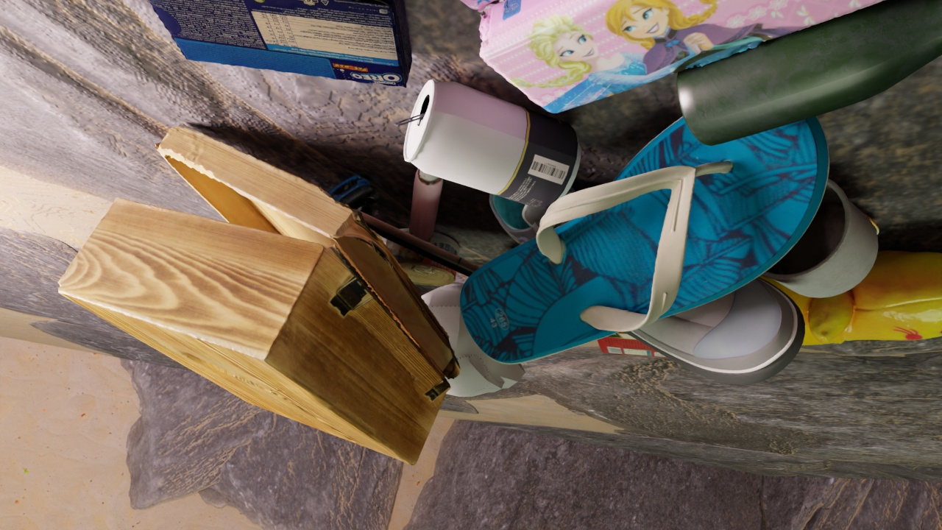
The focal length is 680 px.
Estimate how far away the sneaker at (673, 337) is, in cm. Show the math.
Opposite edges: (502, 228), (804, 325)
Physical span across the line of sight ~ 25.3 cm
Apparent span = sqrt((804 - 502)**2 + (325 - 228)**2) = 317 px
Distance = focal length * physical span / apparent span = 680 * 25.3 / 317 = 54.3 cm
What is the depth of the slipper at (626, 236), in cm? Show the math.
Opposite edges: (498, 362), (819, 122)
Physical span across the line of sight ~ 27.8 cm
Apparent span = sqrt((819 - 498)**2 + (362 - 122)**2) = 401 px
Distance = focal length * physical span / apparent span = 680 * 27.8 / 401 = 47.1 cm
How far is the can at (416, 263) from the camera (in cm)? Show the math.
Opposite edges: (385, 243), (458, 243)
Physical span across the line of sight ~ 8.3 cm
Apparent span = 458 - 385 = 73 px
Distance = focal length * physical span / apparent span = 680 * 8.3 / 73 = 77.3 cm
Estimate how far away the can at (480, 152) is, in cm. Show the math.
Opposite edges: (403, 121), (576, 173)
Physical span across the line of sight ~ 12.7 cm
Apparent span = sqrt((576 - 403)**2 + (173 - 121)**2) = 181 px
Distance = focal length * physical span / apparent span = 680 * 12.7 / 181 = 47.7 cm
